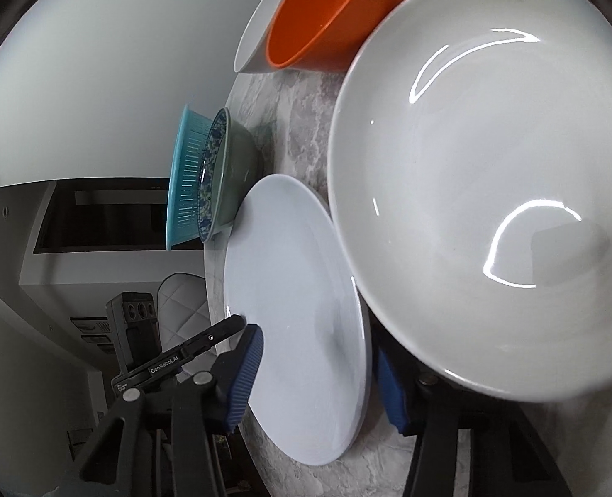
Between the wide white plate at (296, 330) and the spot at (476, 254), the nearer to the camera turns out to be the spot at (476, 254).
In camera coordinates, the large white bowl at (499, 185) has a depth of 7.3 centimeters.
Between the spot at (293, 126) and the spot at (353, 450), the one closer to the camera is the spot at (353, 450).
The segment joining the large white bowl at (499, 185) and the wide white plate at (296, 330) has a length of 16.5 centimeters.
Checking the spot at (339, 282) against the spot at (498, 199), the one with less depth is the spot at (498, 199).
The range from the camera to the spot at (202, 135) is 34.0 centimeters.
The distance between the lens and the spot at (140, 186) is 222.9 centimeters.
